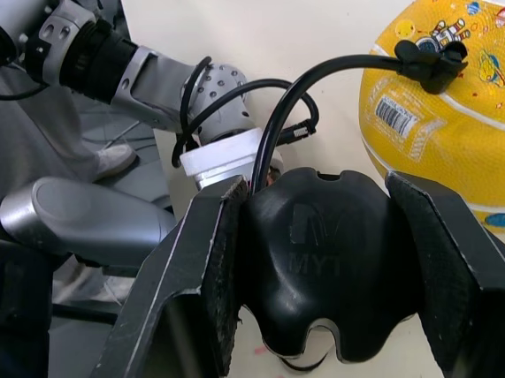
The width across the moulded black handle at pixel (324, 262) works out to 0.039 metres.
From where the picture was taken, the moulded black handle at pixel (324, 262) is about 0.073 metres away.
